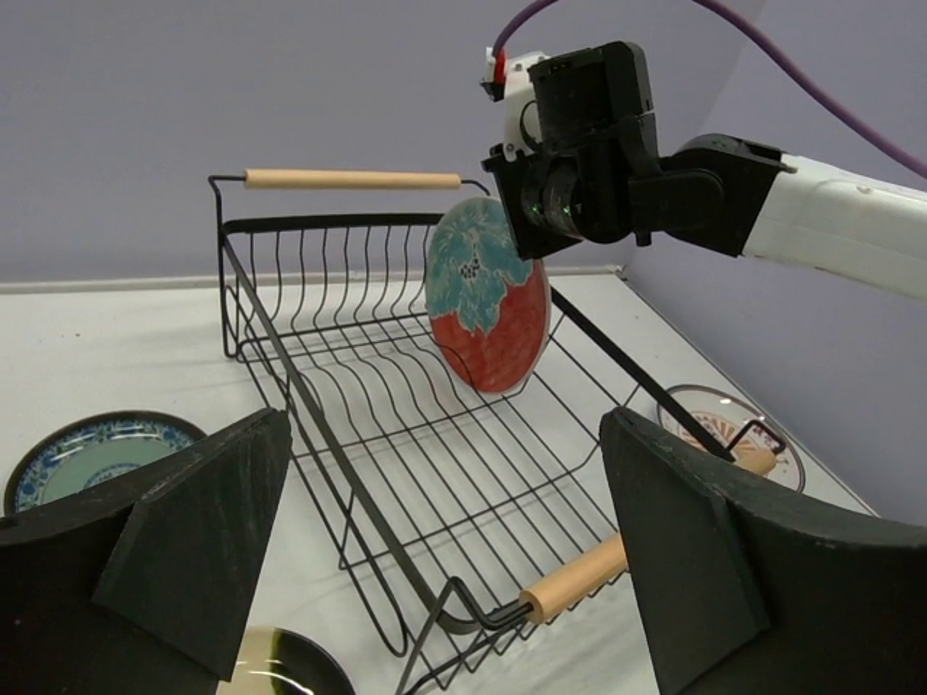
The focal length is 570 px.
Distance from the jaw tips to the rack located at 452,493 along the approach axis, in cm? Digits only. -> 16.2
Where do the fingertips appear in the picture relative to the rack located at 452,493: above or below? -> above
